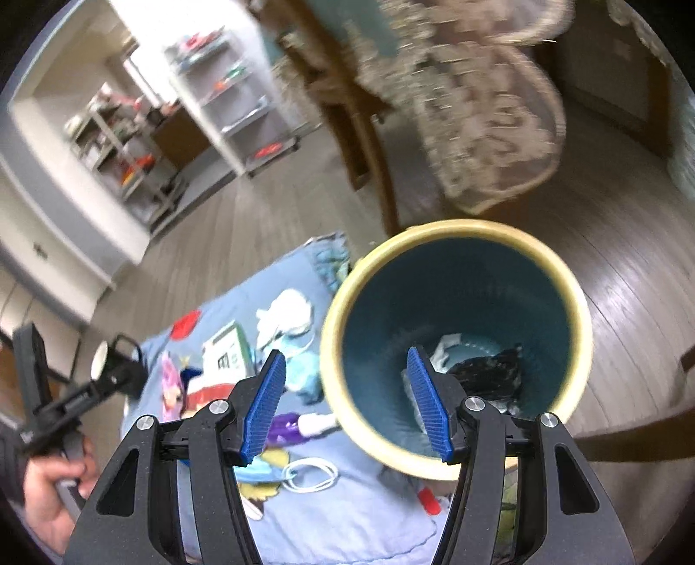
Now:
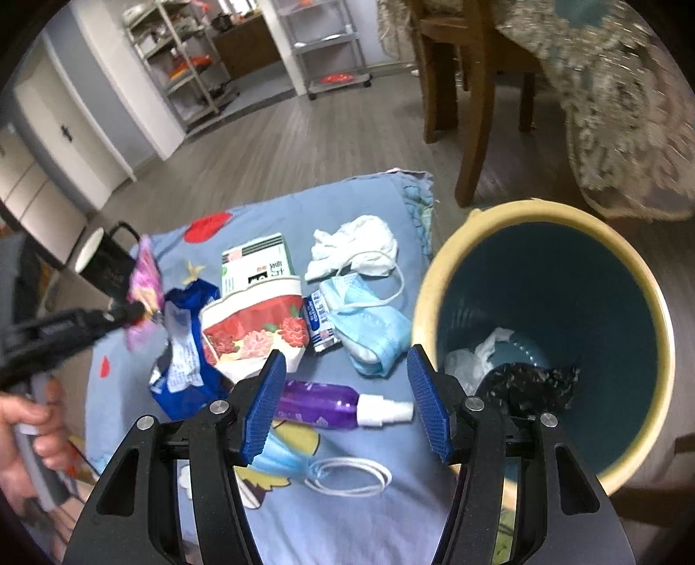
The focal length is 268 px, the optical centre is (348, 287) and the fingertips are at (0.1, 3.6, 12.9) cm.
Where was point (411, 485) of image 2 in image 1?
[353, 473]
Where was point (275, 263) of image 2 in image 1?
[232, 344]
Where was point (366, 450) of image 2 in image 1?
[317, 453]
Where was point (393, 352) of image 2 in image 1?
[313, 382]
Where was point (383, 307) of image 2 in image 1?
[303, 354]
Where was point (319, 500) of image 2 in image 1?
[298, 498]
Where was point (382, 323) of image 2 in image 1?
[302, 365]
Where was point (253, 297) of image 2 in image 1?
[221, 371]
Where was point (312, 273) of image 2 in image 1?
[260, 343]
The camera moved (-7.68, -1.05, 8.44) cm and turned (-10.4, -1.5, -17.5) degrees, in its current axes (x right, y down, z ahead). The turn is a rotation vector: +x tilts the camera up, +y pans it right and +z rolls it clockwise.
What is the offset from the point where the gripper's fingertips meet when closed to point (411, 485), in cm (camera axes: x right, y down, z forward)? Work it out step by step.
Match in image 1: (353, 473)
Lens distortion: too large to triangulate
Estimated depth ≈ 14.0 cm
Right of the camera ≈ 4.2 cm
Down from the camera ≈ 13.3 cm
From the fingertips = (right, down, depth) - fingertips = (4.2, 13.3, 14.0) - (0.1, 3.6, 12.9) = (4.1, 9.7, 1.1) cm
If I closed now, would that point be between the fingertips? no
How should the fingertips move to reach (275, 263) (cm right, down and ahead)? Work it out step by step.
Match in image 1: (232, 344)
Lens distortion: too large to triangulate
Estimated depth ≈ 24.7 cm
Right of the camera ≈ -6.9 cm
Down from the camera ≈ -2.3 cm
From the fingertips = (right, down, depth) - fingertips = (-6.9, -2.3, 24.7) - (0.1, 3.6, 12.9) = (-7.0, -5.9, 11.8) cm
If I closed now, would that point be between the fingertips? no
